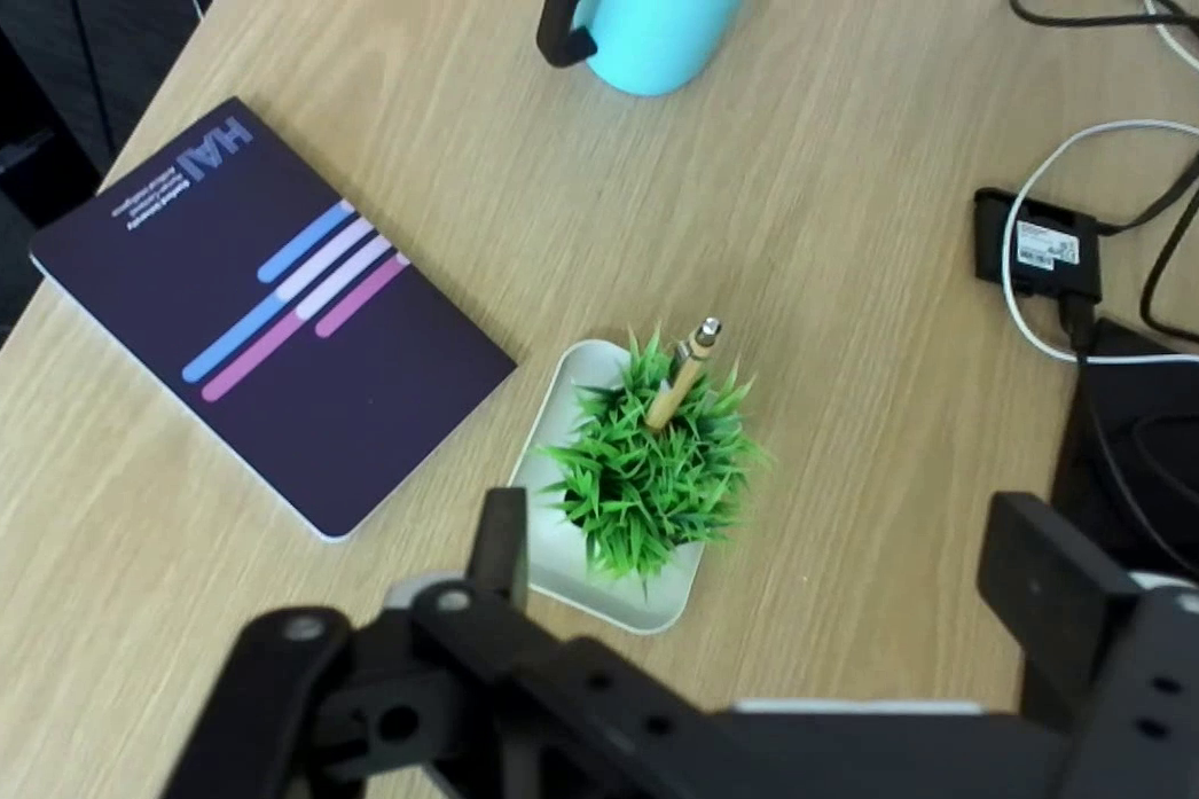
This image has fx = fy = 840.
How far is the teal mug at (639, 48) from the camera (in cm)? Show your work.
Real size ≈ 10.1 cm
Opposite edges: (540, 48), (714, 48)
Size in the image = 714 − 540 = 174 px
Depth = focal length × real size / size in the image = 840 × 10.1 / 174 = 48.8 cm
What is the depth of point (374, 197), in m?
0.466
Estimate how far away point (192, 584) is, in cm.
40.4
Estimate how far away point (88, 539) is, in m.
0.399
